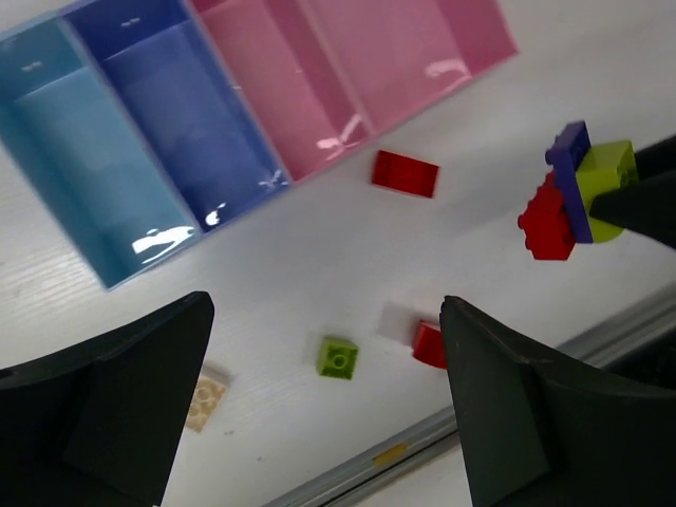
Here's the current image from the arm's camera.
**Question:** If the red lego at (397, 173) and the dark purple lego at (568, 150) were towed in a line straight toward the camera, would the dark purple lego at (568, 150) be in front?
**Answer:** Yes

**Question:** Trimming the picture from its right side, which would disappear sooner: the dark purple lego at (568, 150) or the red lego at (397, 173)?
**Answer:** The dark purple lego

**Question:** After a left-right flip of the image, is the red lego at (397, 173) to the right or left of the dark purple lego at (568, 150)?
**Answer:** Right

